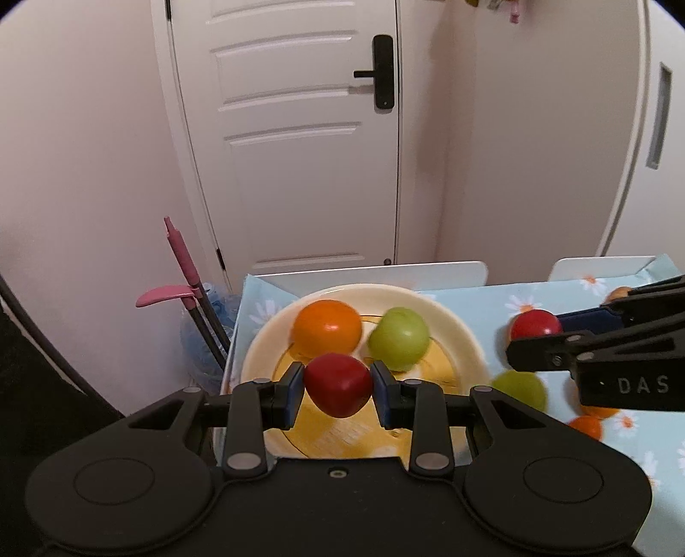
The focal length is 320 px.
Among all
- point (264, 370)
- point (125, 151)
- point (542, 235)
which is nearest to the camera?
point (264, 370)

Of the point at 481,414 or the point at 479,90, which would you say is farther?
the point at 479,90

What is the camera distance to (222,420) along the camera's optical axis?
0.094m

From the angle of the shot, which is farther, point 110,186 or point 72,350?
point 110,186

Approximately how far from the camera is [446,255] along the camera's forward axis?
49.76 inches

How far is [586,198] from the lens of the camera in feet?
1.399

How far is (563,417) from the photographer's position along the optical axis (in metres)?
0.222

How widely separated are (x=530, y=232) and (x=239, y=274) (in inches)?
46.18

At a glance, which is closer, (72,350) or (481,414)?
(481,414)

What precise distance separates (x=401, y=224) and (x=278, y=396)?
4.088 ft

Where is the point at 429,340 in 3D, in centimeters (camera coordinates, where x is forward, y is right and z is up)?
(25.6, 7.5, -3.7)

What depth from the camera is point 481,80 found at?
0.691 meters

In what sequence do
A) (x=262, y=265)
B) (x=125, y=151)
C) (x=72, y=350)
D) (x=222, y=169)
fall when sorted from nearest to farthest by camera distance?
(x=72, y=350)
(x=125, y=151)
(x=222, y=169)
(x=262, y=265)

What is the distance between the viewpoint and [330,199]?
118.5 centimetres

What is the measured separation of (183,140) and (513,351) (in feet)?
3.948

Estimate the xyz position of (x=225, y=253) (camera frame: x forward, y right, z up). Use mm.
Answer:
(1317, -493, 185)

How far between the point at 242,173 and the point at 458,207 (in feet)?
2.631

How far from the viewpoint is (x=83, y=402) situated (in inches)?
14.71

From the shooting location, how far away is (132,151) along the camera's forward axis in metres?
0.711

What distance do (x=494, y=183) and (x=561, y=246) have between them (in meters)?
0.324

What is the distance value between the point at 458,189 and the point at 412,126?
0.282 m

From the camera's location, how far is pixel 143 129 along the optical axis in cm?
75.0

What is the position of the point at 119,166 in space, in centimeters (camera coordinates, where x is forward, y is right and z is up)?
(65.8, -59.3, 35.2)
